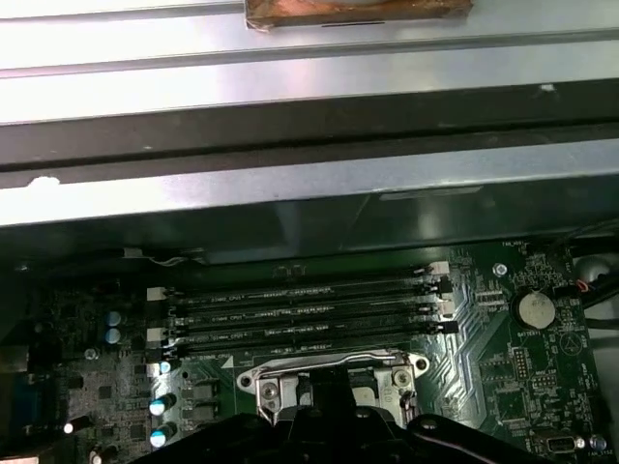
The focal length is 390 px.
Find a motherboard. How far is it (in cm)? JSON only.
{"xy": [471, 331], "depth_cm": 21.0}
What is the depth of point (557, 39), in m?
0.266
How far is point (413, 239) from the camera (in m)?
0.197
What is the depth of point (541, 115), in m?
0.071
